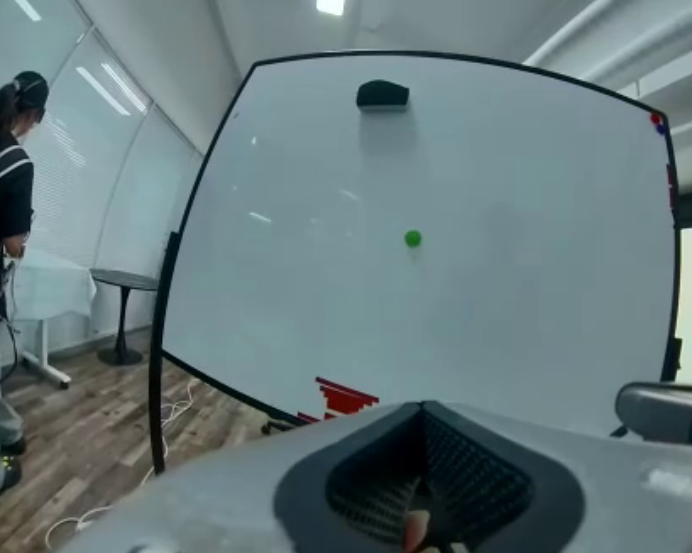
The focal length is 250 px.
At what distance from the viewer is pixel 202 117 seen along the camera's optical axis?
285.4 centimetres

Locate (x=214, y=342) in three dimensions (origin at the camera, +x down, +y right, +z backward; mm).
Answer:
(154, -316, -593)

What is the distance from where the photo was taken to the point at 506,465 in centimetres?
4.8

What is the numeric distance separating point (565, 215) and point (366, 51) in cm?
64.0

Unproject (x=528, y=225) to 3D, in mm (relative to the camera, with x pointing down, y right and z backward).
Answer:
(-93, 326, -378)

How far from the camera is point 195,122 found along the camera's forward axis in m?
2.814

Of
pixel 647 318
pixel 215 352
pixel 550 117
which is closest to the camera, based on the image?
pixel 647 318

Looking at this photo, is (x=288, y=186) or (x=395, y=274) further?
(x=288, y=186)

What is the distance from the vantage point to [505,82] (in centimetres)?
41.1

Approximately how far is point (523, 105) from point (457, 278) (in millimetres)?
415

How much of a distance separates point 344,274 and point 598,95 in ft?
2.383

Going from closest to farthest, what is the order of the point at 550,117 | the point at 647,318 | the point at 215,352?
the point at 647,318 → the point at 550,117 → the point at 215,352

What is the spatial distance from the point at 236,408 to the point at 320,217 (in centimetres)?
212.9

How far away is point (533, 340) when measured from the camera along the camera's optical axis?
359 millimetres

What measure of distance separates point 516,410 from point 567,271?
272 mm

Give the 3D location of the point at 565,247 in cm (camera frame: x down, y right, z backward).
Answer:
(-5.2, 39.2, -34.9)

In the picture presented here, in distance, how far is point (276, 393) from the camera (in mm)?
524

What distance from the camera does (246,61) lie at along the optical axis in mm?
2577

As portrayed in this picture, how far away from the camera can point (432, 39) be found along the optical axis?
4.992ft

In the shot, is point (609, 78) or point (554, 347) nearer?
point (554, 347)

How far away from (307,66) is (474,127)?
1.633ft

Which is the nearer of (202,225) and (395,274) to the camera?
(395,274)

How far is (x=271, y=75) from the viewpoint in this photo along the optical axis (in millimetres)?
641
